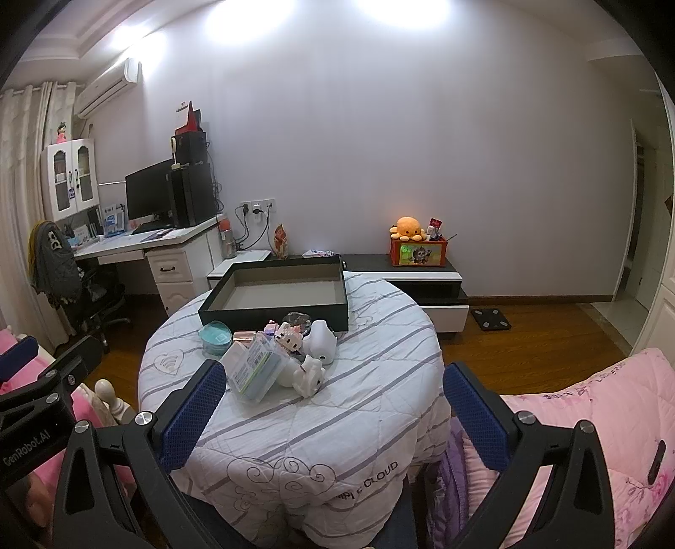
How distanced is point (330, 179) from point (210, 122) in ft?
3.084

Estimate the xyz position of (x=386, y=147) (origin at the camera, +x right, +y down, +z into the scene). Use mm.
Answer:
(329, -869, 1398)

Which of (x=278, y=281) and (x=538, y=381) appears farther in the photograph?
(x=538, y=381)

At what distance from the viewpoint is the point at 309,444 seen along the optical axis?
0.263 meters

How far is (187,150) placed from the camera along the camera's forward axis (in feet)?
3.917

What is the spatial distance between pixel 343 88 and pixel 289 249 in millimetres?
1136

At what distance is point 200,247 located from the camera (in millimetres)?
1361

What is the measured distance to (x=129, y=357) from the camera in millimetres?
1359

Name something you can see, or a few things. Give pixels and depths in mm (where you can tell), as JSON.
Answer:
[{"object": "green label", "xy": [255, 372], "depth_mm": 308}, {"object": "teal round case", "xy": [216, 335], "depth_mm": 415}, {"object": "white rounded gadget", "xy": [320, 344], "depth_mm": 379}, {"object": "striped white cloth", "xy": [362, 405], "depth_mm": 313}, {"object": "red box", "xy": [416, 249], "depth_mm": 1443}, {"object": "empty dark tray", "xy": [210, 310]}]

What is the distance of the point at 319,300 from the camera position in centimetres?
56.7

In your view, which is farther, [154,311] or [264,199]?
[154,311]

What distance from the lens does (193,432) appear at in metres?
0.077

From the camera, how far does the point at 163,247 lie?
1194mm

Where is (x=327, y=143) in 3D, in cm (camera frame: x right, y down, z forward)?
(-3.4, -89.0, 141.1)

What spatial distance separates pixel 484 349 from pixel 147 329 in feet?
7.814

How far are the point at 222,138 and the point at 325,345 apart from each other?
65.23 inches

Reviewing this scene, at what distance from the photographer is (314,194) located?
5.119ft

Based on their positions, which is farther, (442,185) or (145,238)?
(442,185)
